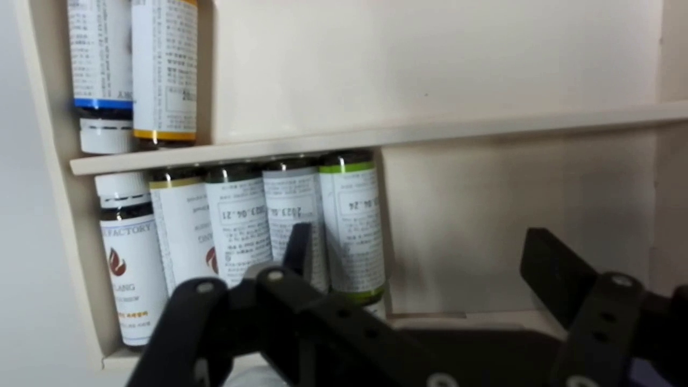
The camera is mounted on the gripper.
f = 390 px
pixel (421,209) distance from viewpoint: 18 cm
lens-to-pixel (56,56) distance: 16 cm
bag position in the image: Can't see any bag
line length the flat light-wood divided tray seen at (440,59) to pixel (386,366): 14 cm
